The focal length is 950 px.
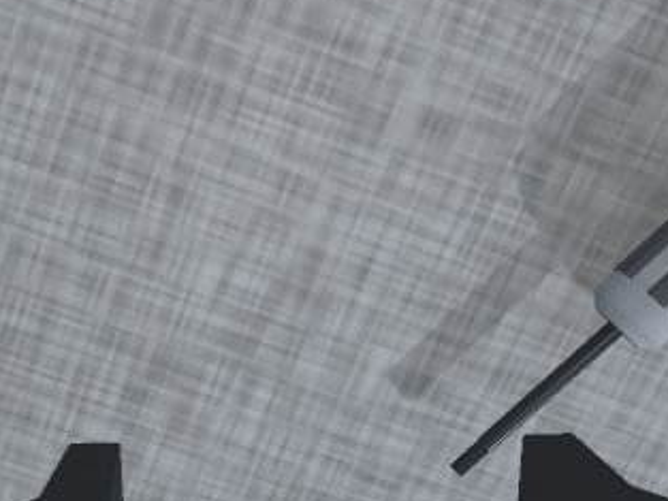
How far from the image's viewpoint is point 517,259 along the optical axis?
9.81 inches

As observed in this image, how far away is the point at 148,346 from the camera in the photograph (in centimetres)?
24.1

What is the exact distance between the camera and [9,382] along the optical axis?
0.782 ft

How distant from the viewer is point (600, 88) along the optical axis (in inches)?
9.49

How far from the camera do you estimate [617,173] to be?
24.7cm

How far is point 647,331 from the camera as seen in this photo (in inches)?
9.28
